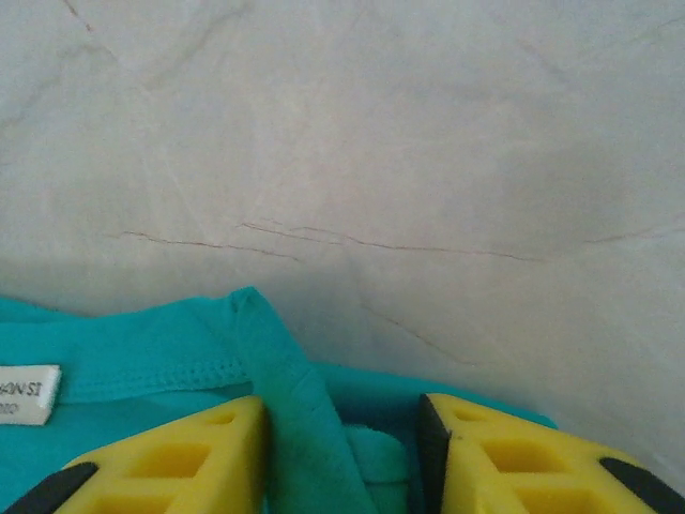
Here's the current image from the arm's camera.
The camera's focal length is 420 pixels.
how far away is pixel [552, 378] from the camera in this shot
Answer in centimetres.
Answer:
I'd say 8.8 centimetres.
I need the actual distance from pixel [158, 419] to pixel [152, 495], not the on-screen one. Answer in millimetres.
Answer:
Roughly 57 millimetres in a straight line.
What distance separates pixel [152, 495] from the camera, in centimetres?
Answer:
That's 5.8 centimetres.
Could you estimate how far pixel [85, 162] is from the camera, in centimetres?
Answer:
13.8 centimetres, roughly.
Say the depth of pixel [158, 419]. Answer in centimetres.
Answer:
Around 11.0 centimetres.
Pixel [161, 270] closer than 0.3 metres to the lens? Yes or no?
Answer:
Yes
